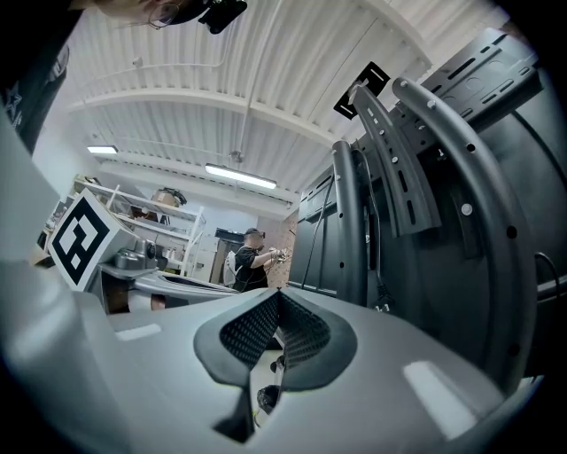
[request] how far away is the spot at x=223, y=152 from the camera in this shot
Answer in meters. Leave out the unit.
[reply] 1.989
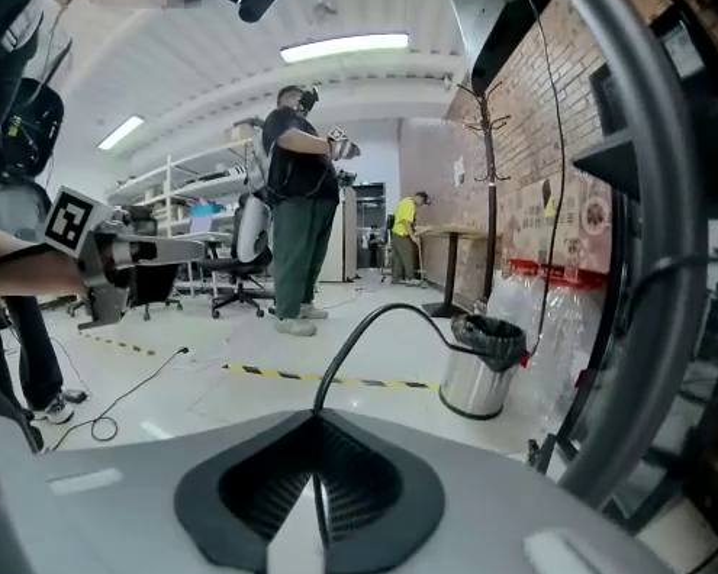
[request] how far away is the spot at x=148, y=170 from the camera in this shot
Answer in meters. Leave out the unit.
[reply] 2.727
